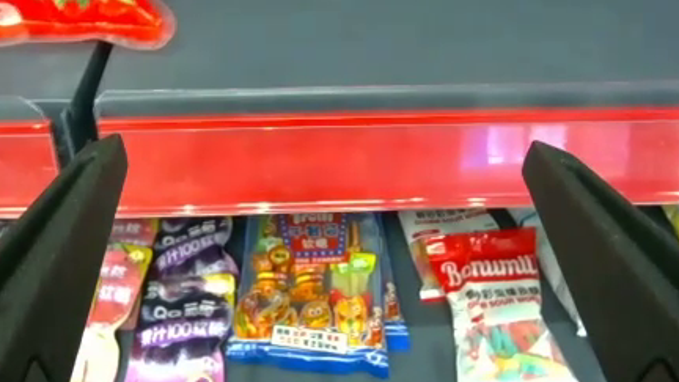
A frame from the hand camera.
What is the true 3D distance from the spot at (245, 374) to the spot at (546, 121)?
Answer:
35.0 cm
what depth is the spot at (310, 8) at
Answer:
21.6 cm
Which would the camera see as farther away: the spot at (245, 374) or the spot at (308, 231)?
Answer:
the spot at (308, 231)
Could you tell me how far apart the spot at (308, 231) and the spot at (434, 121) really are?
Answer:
34.1 cm
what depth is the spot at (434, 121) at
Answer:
17.8 cm
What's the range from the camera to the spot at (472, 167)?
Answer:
18.5 cm
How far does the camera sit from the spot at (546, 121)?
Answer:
18.0 cm
